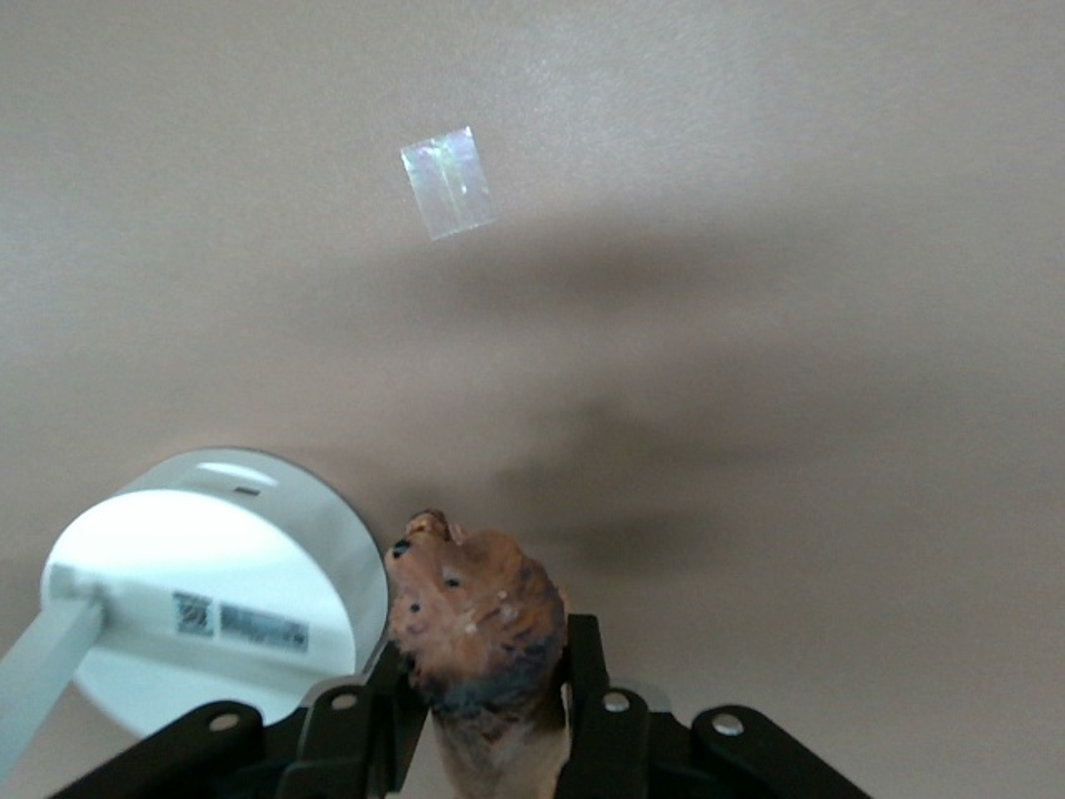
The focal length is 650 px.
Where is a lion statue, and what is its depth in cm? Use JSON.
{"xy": [475, 625], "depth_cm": 12.4}
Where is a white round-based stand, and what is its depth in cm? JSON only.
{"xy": [202, 583], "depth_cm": 22.6}
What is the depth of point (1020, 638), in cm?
24.1
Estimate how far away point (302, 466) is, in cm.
24.4
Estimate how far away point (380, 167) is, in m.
0.205
